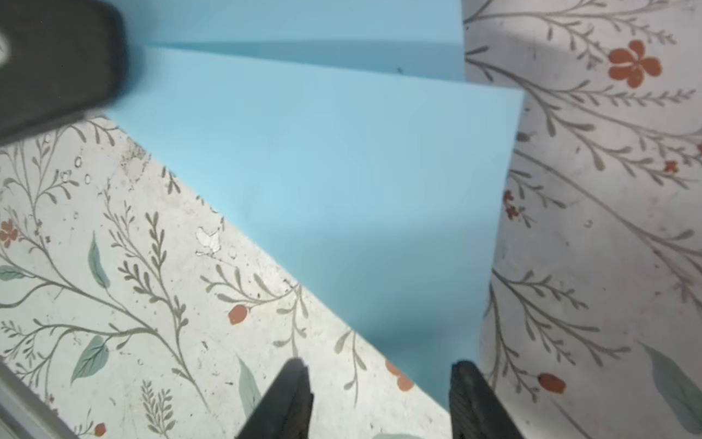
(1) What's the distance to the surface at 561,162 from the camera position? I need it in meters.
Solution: 0.115m
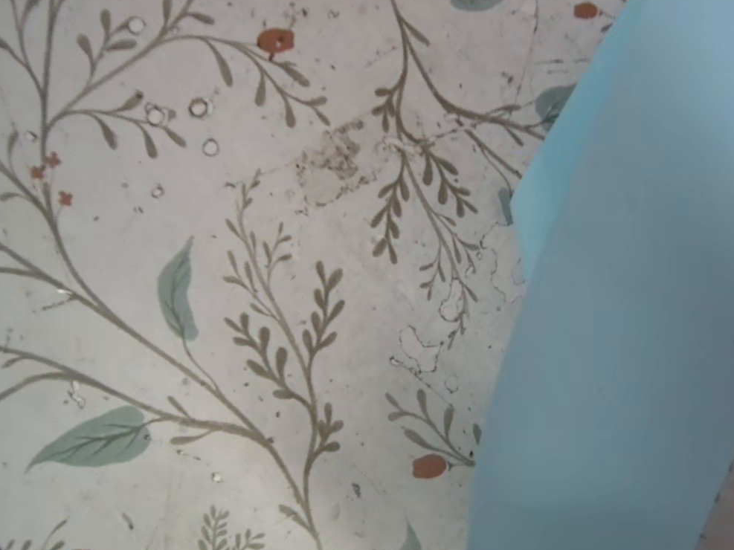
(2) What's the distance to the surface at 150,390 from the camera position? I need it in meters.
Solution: 0.163m
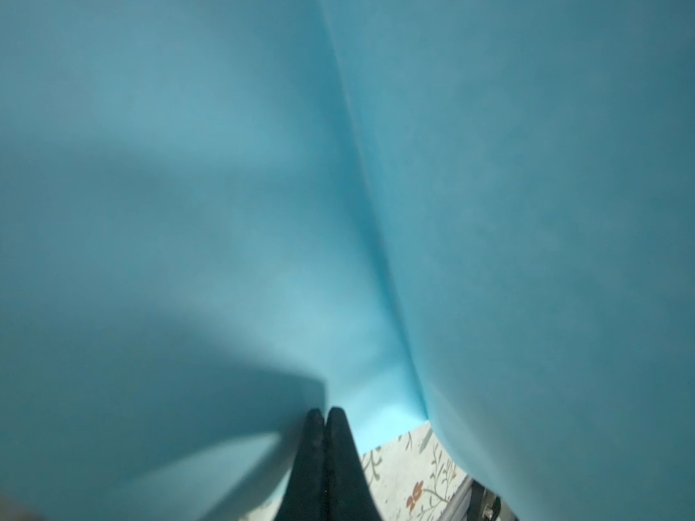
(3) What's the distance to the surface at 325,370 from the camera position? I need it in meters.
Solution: 0.095m
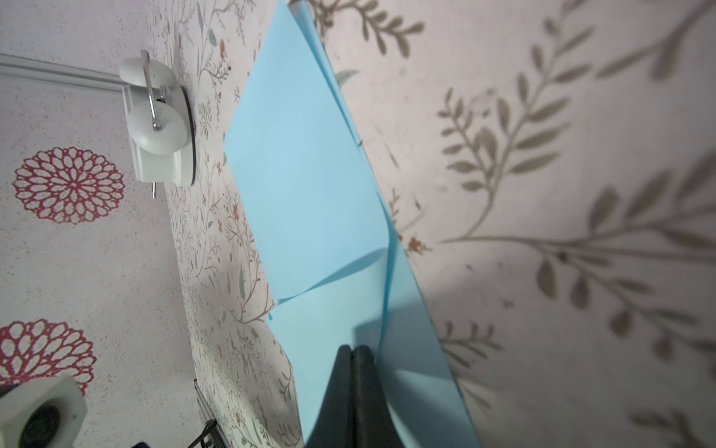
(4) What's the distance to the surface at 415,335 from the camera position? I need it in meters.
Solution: 0.077m
